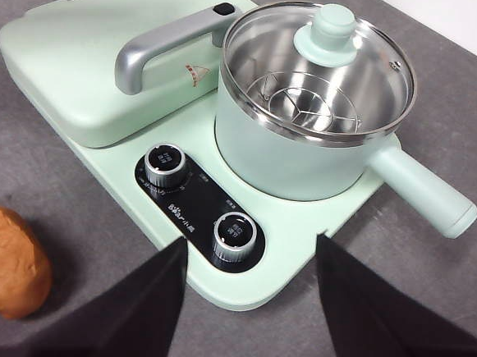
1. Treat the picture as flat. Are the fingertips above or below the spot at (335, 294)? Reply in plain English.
The fingertips appear above the spot at (335, 294) in the picture.
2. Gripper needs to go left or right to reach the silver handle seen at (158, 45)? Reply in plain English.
The lateral correction needed for the silver handle seen at (158, 45) is to the left.
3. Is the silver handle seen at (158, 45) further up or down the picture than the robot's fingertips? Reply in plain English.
The silver handle seen at (158, 45) is further up in the picture.
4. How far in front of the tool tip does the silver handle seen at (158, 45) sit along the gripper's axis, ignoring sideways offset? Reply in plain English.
The approach-axis offset between the TCP and the silver handle seen at (158, 45) is 0.221 m.
